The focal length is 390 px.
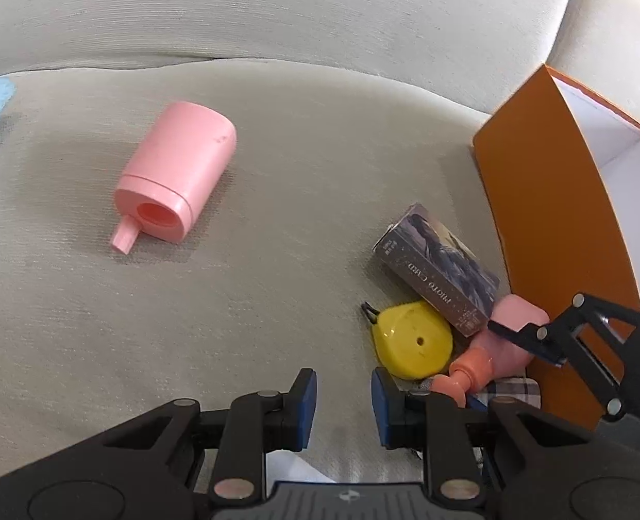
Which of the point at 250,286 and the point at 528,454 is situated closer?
the point at 528,454

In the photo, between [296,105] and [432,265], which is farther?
[296,105]

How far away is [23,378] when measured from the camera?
0.162m

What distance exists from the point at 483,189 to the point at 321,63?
8.18 inches

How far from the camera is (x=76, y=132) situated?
0.241 m

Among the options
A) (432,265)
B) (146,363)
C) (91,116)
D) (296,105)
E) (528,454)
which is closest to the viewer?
(528,454)

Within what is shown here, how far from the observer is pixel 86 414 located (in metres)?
0.167

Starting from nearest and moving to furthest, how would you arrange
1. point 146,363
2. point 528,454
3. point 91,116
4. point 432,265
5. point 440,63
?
point 528,454
point 146,363
point 432,265
point 91,116
point 440,63

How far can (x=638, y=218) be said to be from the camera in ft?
1.074

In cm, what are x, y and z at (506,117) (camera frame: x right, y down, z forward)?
(15.8, -12.6, 28.9)

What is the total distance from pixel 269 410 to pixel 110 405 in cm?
12.9

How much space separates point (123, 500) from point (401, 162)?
0.304 meters

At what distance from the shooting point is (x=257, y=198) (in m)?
0.255

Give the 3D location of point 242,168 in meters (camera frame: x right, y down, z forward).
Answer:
(-0.055, -0.064, 0.263)

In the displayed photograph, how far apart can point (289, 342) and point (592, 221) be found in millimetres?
212

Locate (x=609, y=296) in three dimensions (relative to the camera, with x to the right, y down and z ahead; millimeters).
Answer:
(183, 20, 195)

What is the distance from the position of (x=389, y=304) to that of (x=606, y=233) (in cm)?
15.4

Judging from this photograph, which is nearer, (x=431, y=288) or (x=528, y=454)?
(x=528, y=454)

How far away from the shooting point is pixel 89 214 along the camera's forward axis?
215 mm

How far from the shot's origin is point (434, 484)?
2.29 inches

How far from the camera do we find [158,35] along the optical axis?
0.303 m

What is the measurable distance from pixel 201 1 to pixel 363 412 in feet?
1.202

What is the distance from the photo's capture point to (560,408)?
0.728ft
